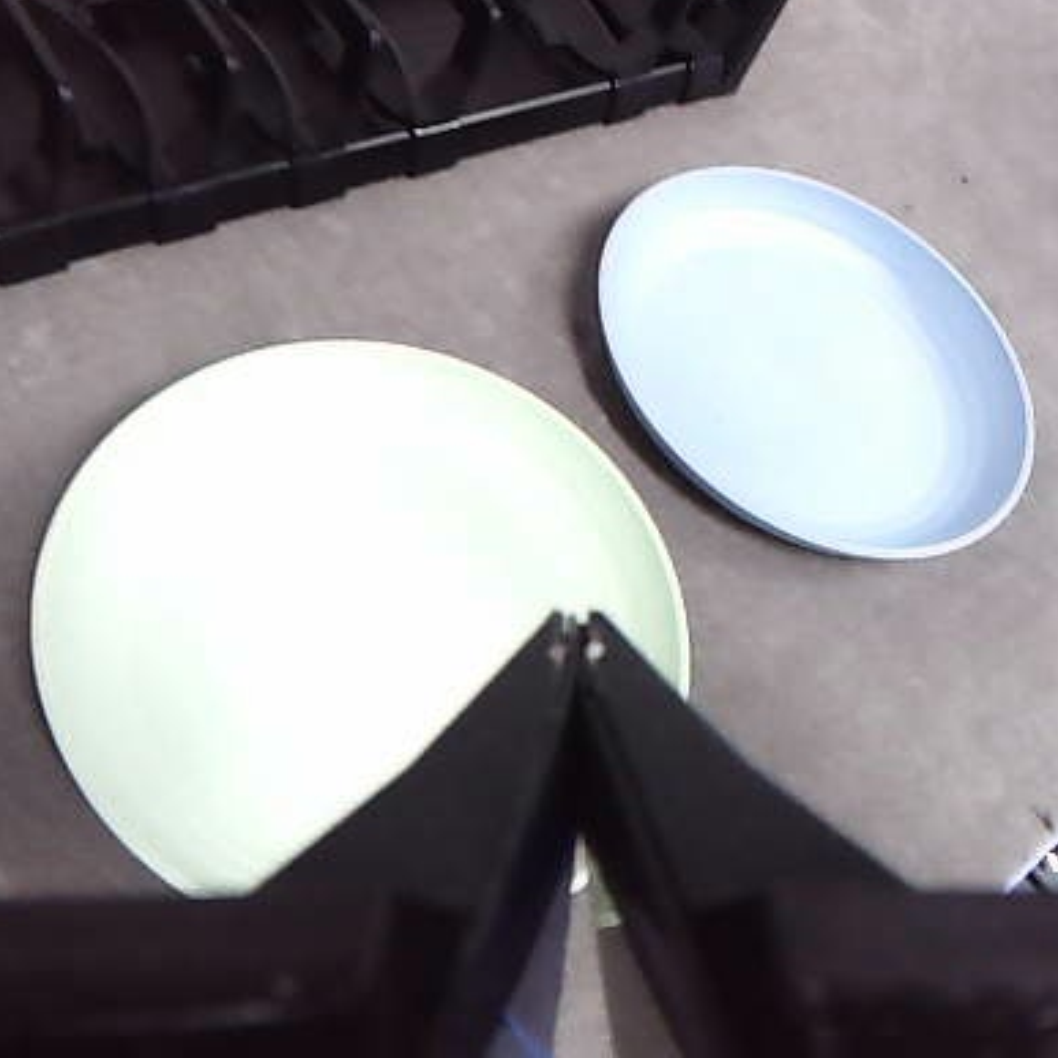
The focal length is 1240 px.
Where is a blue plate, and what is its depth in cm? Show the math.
Pixel: (818, 362)
Endpoints: (613, 223), (1012, 508)
Size in pixels = √((1012 - 613)² + (508 - 223)²) = 490 px
True size ≈ 20.2 cm
Distance from the camera = focal length · true size / size in pixels = 1240 · 20.2 / 490 = 51.1 cm
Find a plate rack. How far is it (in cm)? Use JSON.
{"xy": [269, 23], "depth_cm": 52.4}
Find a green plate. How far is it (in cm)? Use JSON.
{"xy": [354, 597], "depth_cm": 40.1}
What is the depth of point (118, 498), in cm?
38.0
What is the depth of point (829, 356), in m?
0.547
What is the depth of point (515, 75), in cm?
56.1
